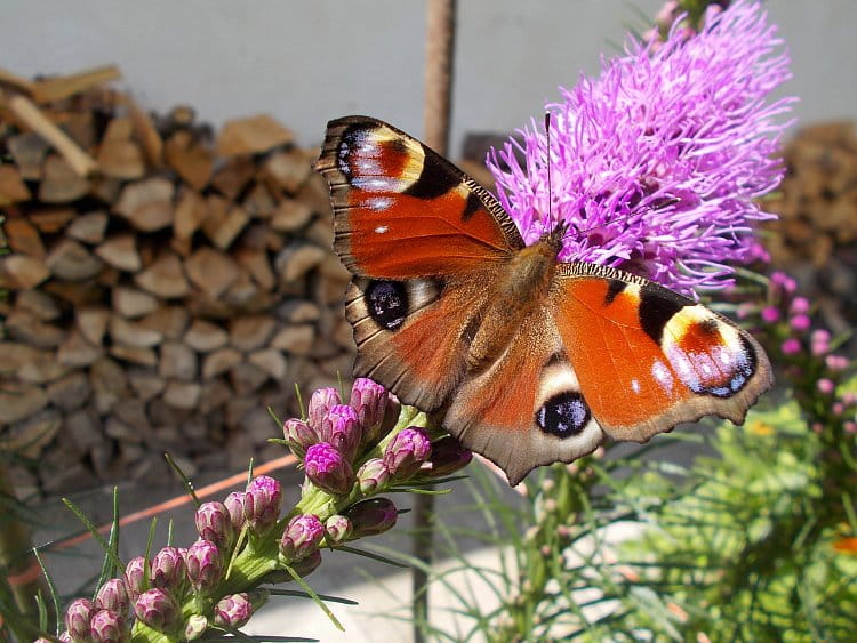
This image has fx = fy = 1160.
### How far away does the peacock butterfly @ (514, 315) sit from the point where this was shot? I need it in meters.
approximately 0.136 meters

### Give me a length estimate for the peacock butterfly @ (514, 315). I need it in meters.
approximately 0.056 meters

